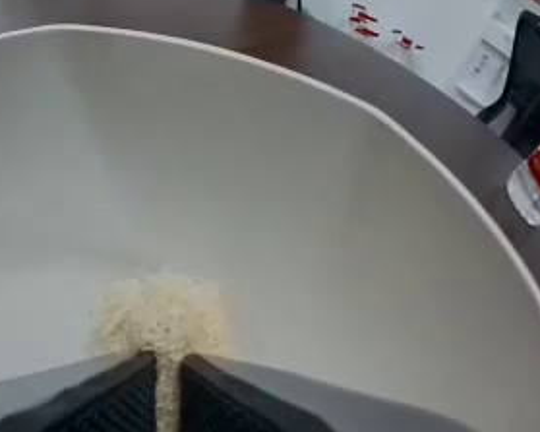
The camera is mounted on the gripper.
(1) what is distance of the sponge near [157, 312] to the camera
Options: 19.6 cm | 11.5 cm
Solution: 11.5 cm
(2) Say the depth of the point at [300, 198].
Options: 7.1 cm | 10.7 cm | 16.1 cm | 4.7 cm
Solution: 10.7 cm
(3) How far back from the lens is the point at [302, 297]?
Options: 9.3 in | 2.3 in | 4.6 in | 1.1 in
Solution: 4.6 in
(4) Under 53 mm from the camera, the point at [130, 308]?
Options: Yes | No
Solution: No
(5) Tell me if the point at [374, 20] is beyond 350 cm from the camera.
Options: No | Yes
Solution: No
